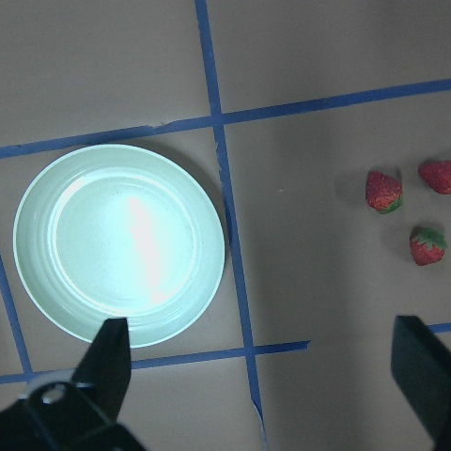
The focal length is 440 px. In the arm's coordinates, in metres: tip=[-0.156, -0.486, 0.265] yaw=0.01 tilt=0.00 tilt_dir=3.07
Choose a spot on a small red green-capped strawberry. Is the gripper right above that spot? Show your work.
Small red green-capped strawberry: at (444, 176)
Where the gripper would land: (248, 207)
Gap right in the picture: about 0.170 m
Gap up in the picture: about 0.029 m
Picture right, in the arm's axes = (cos(yaw), sin(yaw)) = (cos(0.01), sin(0.01)) = (1.000, 0.010)
Picture up, in the arm's axes = (-sin(yaw), cos(yaw)) = (-0.010, 1.000)
Move = gap right * picture right + gap up * picture up = 0.170 * (1.000, 0.010) + 0.029 * (-0.010, 1.000) = (0.170, 0.031) m
New position = tip + move = (-0.156, -0.486) + (0.170, 0.031) = (0.014, -0.455) m
Length of the move = sqrt(0.170^2 + 0.031^2) = 0.173 m
Lined up (within 0.02 m)? 0.173 >= 0.02, so no
